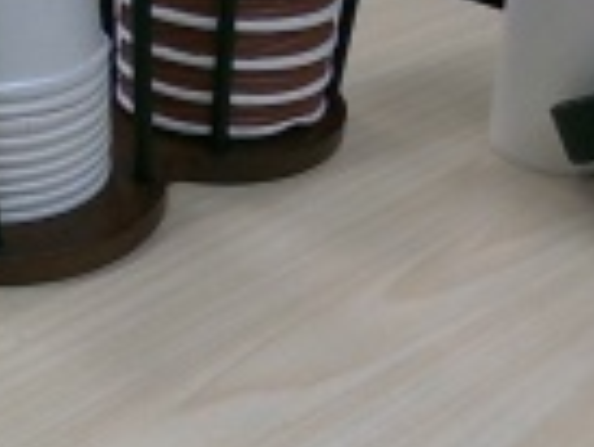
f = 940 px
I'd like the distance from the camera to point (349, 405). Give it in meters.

About 0.264 m.

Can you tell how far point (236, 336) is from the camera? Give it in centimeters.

Around 28.5 cm.

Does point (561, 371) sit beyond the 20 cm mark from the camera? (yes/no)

Yes

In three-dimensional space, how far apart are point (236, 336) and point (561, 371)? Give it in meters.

Approximately 0.099 m.

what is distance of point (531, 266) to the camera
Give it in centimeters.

I'd estimate 33.6 cm.

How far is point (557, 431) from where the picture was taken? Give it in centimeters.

About 26.4 cm from the camera.

